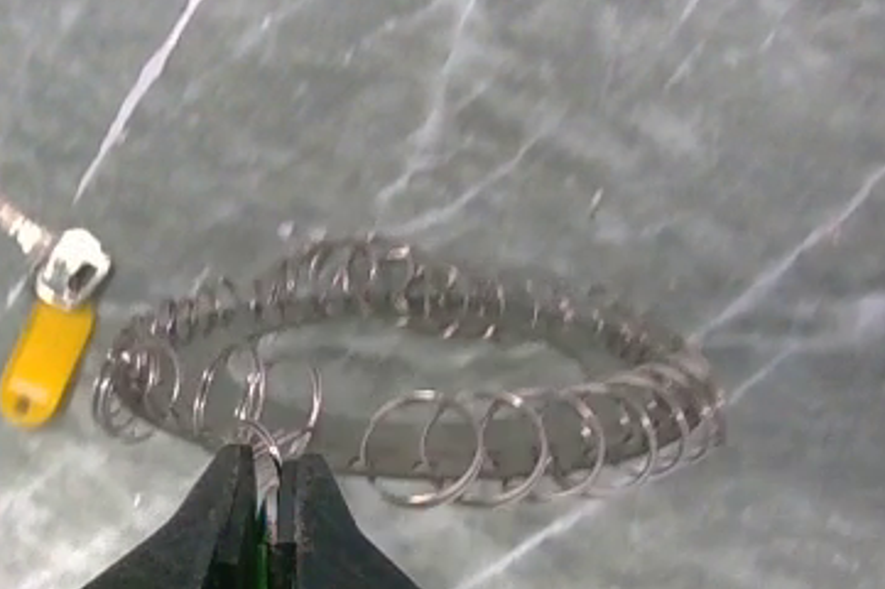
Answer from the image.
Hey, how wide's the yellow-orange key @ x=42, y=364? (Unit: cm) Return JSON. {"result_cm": 2.2}
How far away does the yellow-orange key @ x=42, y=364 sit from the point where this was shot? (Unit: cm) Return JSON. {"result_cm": 32.2}
